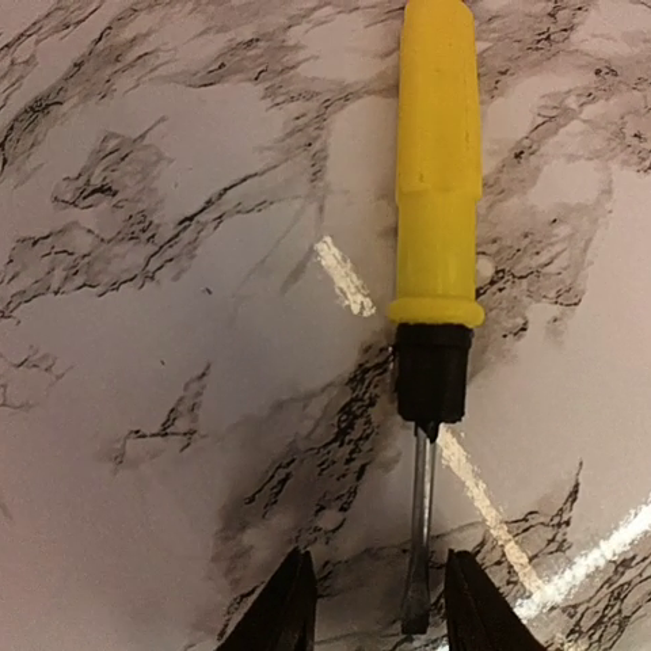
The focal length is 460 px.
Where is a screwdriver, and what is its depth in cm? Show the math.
Location: (434, 311)
Endpoints: (389, 317), (483, 317)
Apparent size = 483 - 389 = 94 px
Actual size ≈ 1.8 cm
Depth = focal length * actual size / apparent size = 460 * 1.8 / 94 = 8.8 cm
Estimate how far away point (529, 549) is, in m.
0.10
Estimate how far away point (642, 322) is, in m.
0.10
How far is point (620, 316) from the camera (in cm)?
10.2
